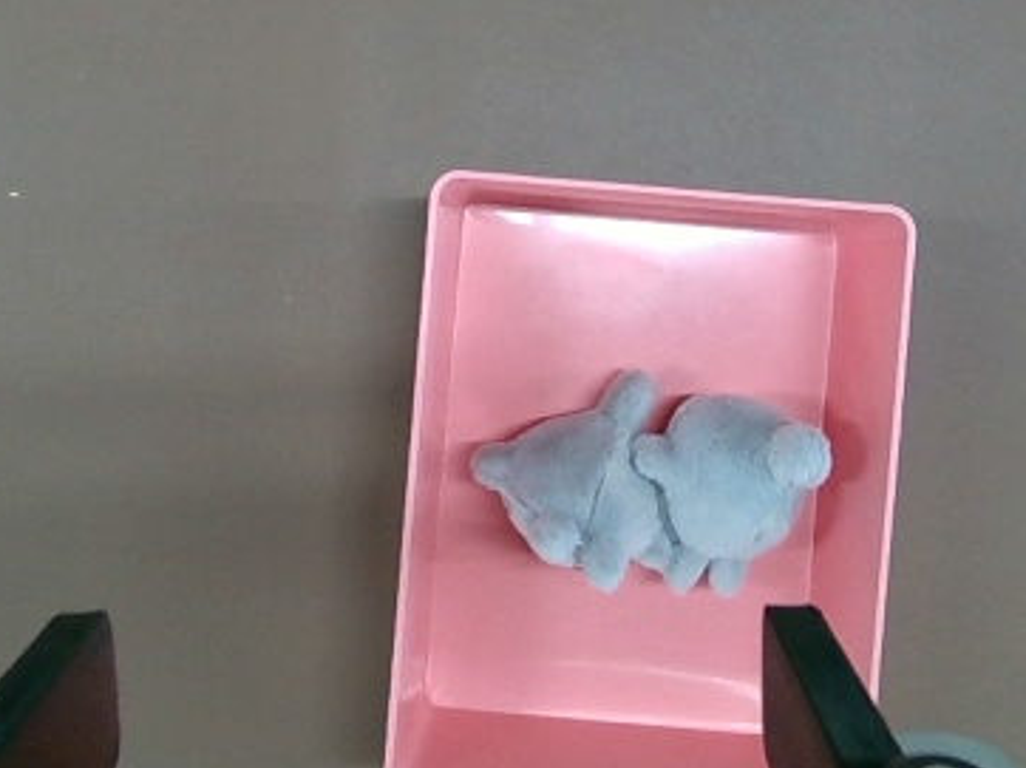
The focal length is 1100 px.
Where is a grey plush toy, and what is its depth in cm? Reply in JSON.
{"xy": [735, 466], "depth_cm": 56.5}
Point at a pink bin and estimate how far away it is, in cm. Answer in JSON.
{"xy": [551, 698], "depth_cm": 63.7}
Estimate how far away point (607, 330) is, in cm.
63.7
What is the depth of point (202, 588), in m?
0.640
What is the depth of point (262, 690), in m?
0.639
